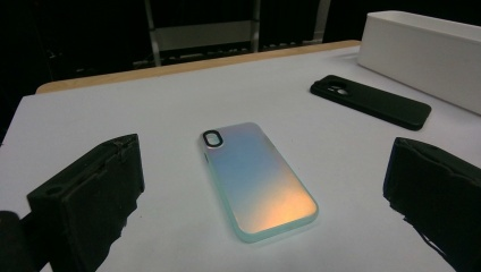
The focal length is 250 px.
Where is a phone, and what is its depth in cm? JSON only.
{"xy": [268, 201], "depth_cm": 21.0}
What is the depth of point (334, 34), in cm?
153.2
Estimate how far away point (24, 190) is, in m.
0.223
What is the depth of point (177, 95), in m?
0.377
